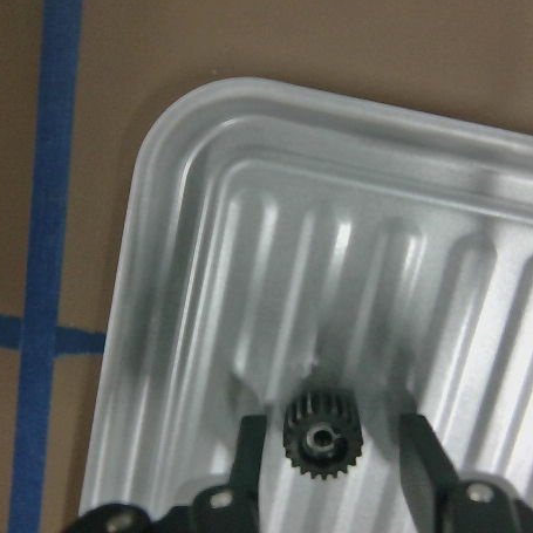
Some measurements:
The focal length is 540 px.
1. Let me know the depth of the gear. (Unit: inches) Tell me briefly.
5.8 inches from the camera.
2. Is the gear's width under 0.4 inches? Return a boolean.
False
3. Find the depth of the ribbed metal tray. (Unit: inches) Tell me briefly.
About 5.8 inches.
